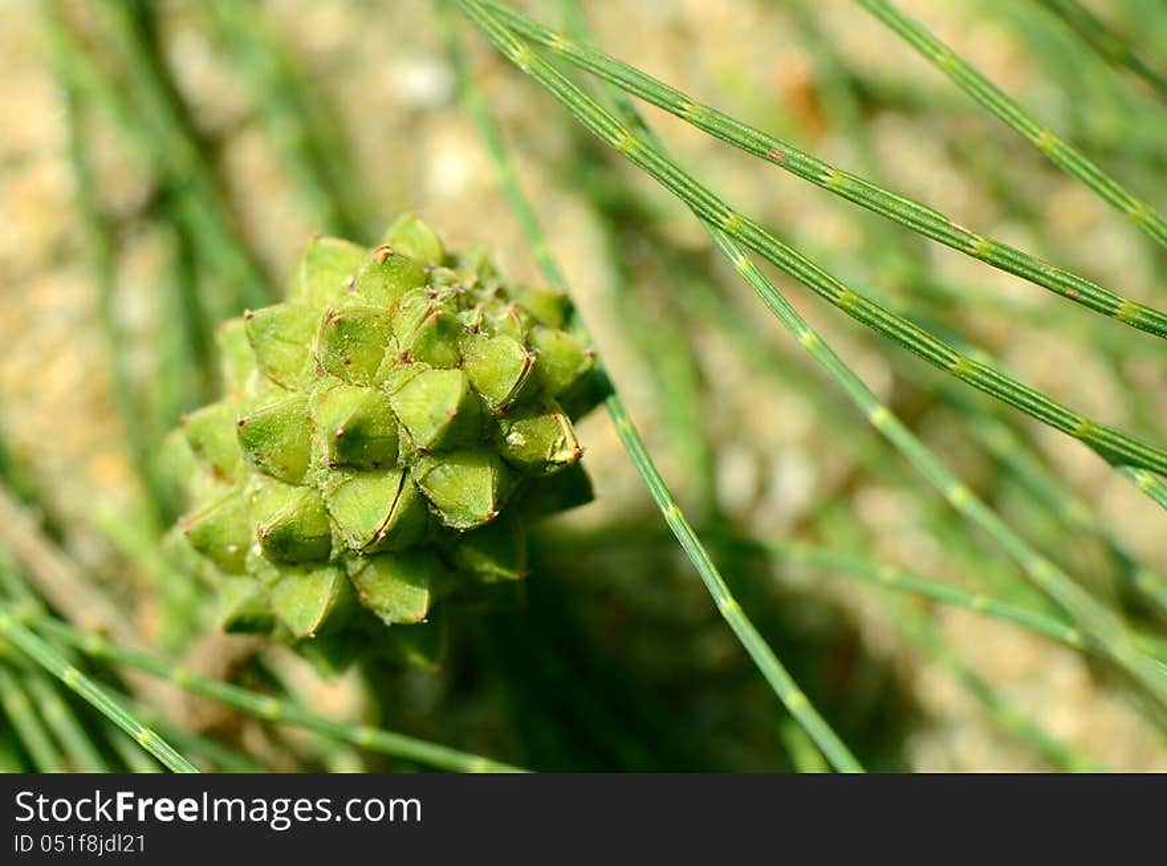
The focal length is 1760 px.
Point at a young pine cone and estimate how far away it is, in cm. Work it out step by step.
Position in the image: (383, 438)
Opposite edges: (224, 625), (527, 291)
Apparent span = sqrt((527 - 224)^2 + (625 - 291)^2) = 451 px
Physical span: about 1.5 cm
Depth = focal length * physical span / apparent span = 1760 * 1.5 / 451 = 5.9 cm
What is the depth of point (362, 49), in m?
0.085
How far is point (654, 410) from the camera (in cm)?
8.4
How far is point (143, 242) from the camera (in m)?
0.080
